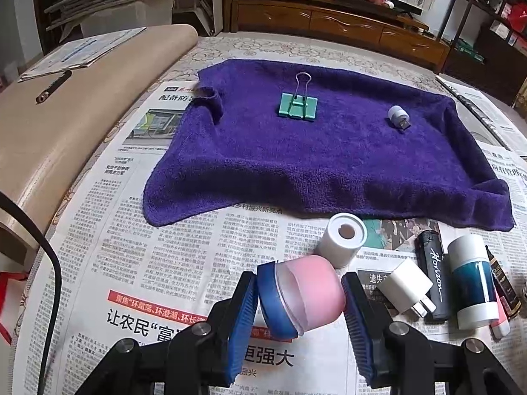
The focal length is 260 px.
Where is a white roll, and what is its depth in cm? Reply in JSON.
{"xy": [342, 238], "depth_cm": 17.0}
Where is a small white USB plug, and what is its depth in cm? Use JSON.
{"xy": [399, 117], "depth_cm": 29.5}
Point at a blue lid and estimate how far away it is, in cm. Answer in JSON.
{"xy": [275, 301], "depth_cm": 10.0}
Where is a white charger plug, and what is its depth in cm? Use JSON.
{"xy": [407, 287], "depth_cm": 15.8}
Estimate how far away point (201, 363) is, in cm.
6.2
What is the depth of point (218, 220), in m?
0.20
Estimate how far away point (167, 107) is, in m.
0.28
